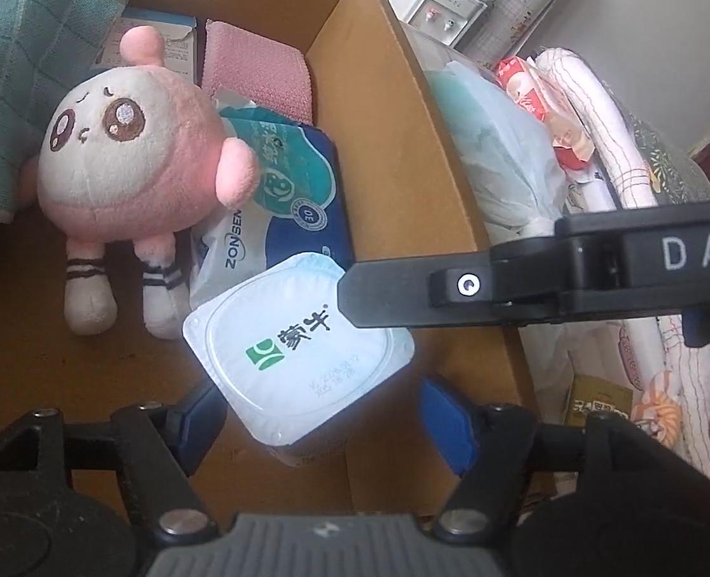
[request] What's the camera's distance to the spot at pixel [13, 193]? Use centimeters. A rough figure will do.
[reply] 17cm, roughly.
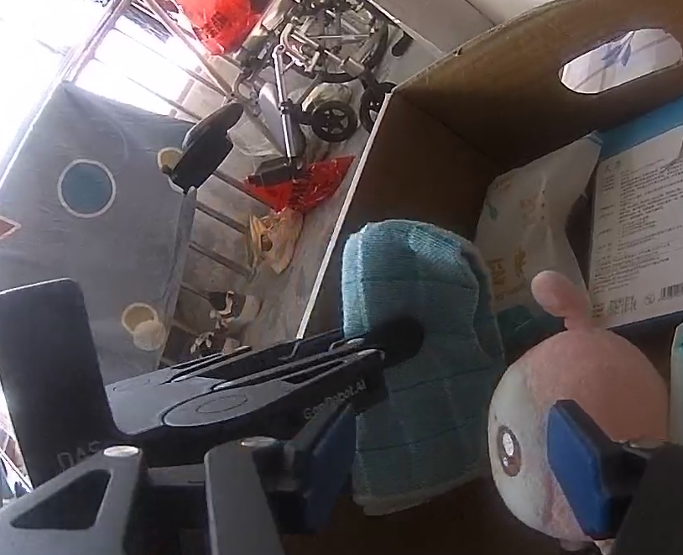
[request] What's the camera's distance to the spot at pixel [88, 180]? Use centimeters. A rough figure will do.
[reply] 230cm, roughly.
